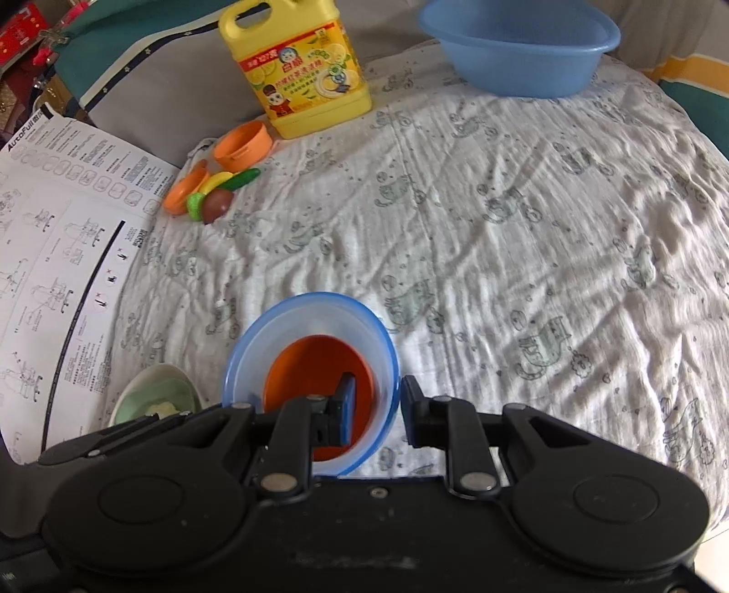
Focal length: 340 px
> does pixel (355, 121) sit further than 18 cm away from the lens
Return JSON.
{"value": true}
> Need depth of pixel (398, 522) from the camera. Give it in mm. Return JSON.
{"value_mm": 47}
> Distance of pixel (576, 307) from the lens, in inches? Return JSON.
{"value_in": 8.2}
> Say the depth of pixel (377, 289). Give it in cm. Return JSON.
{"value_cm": 26.8}
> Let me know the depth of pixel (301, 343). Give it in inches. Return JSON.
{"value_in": 6.5}
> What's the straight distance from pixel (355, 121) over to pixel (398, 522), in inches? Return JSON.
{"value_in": 18.2}
